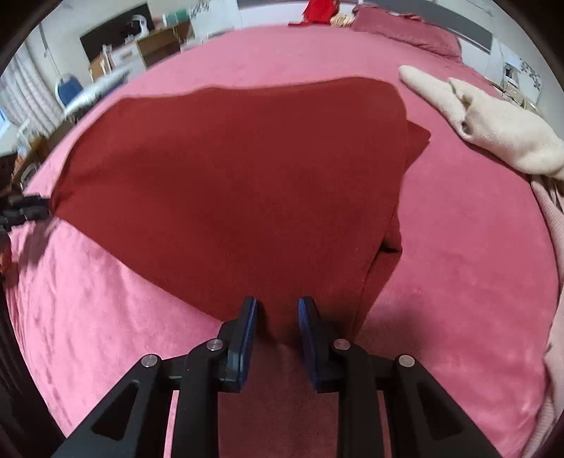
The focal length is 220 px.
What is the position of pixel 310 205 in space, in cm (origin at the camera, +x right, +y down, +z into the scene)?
(1.9, -2.1, 12.2)

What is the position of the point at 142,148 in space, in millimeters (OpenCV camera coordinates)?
(-132, -92, 165)

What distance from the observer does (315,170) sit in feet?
0.430

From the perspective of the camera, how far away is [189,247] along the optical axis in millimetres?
122

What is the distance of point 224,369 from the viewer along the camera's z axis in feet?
0.212

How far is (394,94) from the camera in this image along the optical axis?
0.559 feet

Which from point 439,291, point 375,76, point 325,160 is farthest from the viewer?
point 375,76

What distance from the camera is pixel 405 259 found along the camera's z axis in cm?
11.1

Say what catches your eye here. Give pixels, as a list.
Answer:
- cream garment [494,130]

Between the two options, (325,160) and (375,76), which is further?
(375,76)

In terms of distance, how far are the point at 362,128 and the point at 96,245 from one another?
24.6 centimetres

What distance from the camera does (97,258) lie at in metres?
0.135

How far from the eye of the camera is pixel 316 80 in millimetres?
226

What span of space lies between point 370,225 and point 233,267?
82 millimetres

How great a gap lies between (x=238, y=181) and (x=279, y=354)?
107 mm

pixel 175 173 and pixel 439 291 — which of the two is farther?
pixel 175 173

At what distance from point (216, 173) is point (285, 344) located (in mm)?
116

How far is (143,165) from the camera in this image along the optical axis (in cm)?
15.5
